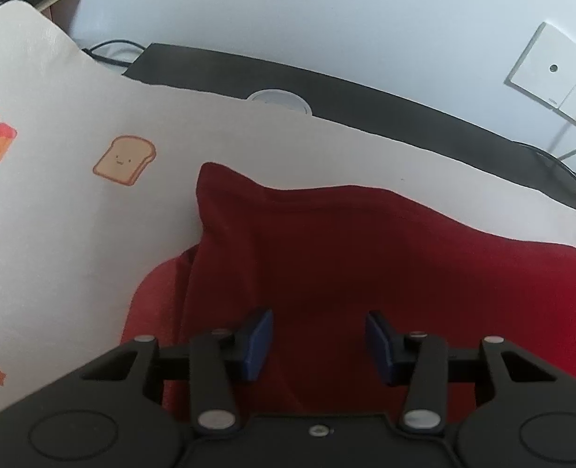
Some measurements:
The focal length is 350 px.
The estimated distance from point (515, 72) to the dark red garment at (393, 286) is 12.3 inches.
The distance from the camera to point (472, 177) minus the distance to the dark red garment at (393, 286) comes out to 4.4 inches.
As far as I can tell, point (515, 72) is 11.8 inches from the camera.
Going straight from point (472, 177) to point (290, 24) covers 9.4 inches.
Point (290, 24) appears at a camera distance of 12.4 inches.
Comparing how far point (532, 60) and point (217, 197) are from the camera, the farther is point (532, 60).
